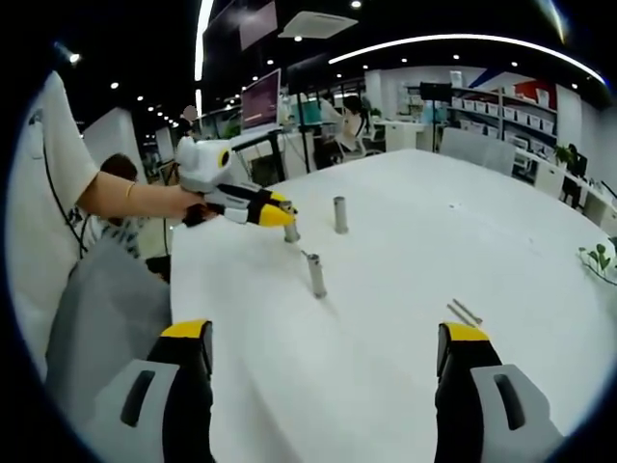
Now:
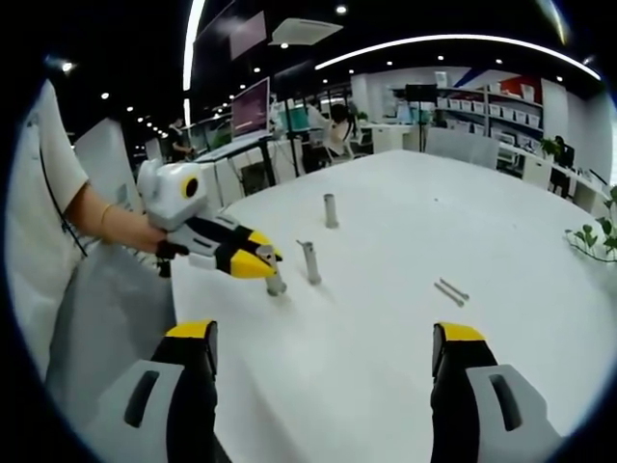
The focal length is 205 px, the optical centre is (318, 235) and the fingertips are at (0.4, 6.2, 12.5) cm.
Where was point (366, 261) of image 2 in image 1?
[376, 274]
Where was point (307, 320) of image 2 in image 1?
[310, 328]
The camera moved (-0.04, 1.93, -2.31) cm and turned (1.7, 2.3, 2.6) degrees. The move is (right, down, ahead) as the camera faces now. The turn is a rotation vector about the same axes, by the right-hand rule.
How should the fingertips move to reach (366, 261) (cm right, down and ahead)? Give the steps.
Same point in image 1: (376, 274)
Lens distortion: small
Without the rotation = (376, 274) rotated by (-1.7, -2.3, -2.6) degrees = (369, 277)
Shift in y = 277 − 261 = 16 px
Pixels from centre = 277 − 235 = 42 px
Depth = (focal length × move down − pixels from centre × move ahead) ÷ shift = (205 × 1.93 − 42 × (-2.31)) ÷ 16 = (395.65 − (-97.02)) ÷ 16 = 492.67 ÷ 16 = 30.8 cm
Right of the camera ≈ 7.4 cm
Down from the camera ≈ 4.1 cm
Offset = (right, down, depth) − fingertips = (7.4, 4.1, 30.8) − (0.4, 6.2, 12.5) = (7.0, -2.1, 18.3) cm
Between the fingers? no
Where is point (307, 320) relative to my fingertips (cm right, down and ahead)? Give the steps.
Same point in image 1: (310, 328)
Lens distortion: too large to triangulate
Estimated depth ≈ 22.6 cm
Right of the camera ≈ -1.4 cm
Down from the camera ≈ 10.0 cm
Offset = (right, down, depth) − fingertips = (-1.4, 10.0, 22.6) − (0.4, 6.2, 12.5) = (-1.8, 3.8, 10.1) cm
Between the fingers? no
